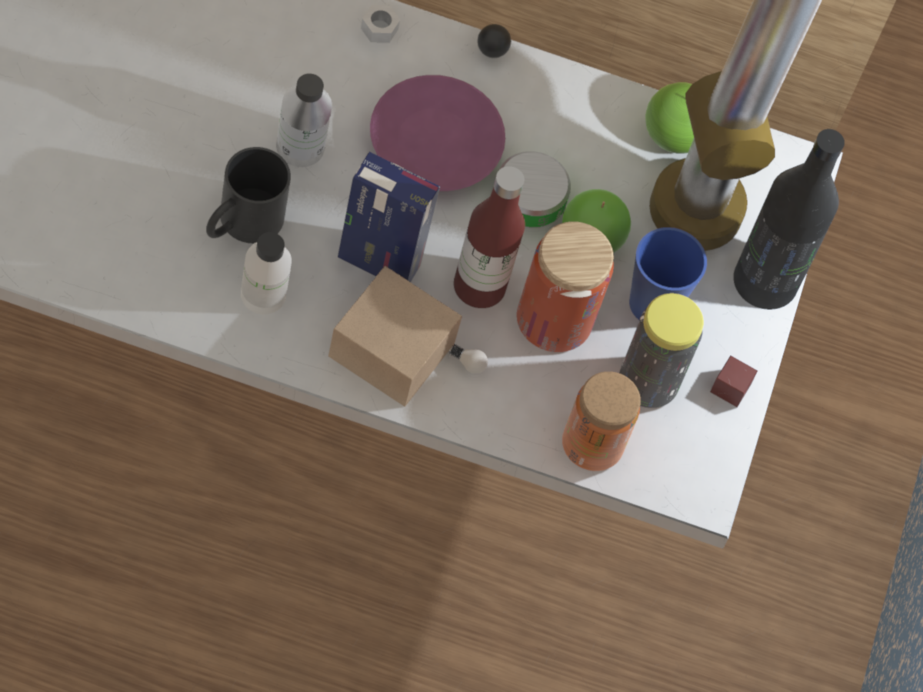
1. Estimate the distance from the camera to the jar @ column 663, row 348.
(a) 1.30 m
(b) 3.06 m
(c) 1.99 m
b
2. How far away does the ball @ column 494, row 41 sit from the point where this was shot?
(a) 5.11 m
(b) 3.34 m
b
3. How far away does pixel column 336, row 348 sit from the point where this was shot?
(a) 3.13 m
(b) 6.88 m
a
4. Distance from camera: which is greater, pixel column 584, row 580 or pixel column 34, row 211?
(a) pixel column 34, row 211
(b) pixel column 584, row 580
b
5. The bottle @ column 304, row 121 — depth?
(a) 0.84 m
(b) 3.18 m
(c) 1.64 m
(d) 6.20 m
b
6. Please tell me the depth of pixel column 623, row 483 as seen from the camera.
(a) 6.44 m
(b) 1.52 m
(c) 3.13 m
c
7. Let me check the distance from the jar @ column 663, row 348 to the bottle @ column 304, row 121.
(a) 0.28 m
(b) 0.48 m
b
